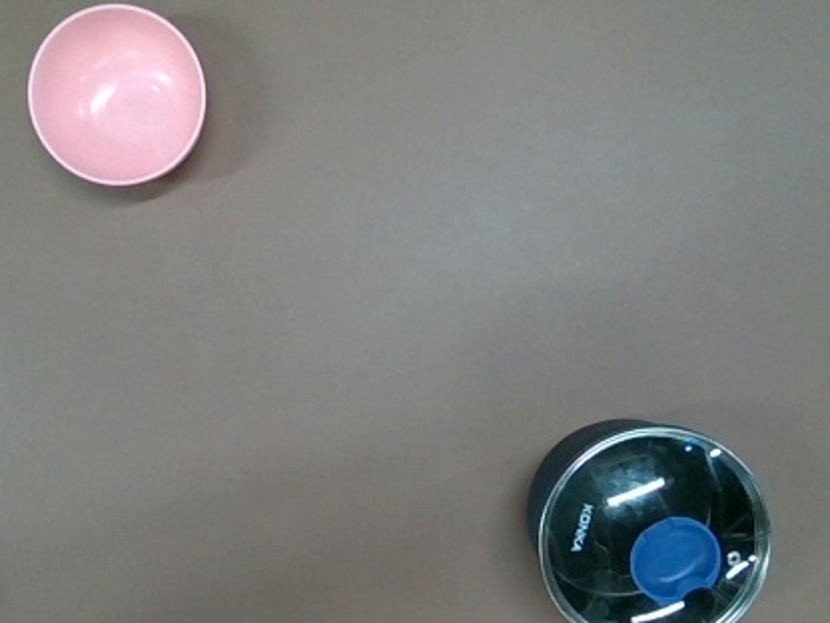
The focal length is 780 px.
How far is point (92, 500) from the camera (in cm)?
66.4
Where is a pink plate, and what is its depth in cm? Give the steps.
Pixel: (114, 76)
Endpoints: (116, 4), (116, 184)
Size in pixels = 184 - 4 = 180 px
Actual size ≈ 13.8 cm
Distance = focal length * actual size / size in pixels = 780 * 13.8 / 180 = 59.8 cm
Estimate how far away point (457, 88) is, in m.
0.631
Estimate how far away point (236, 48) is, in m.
0.633
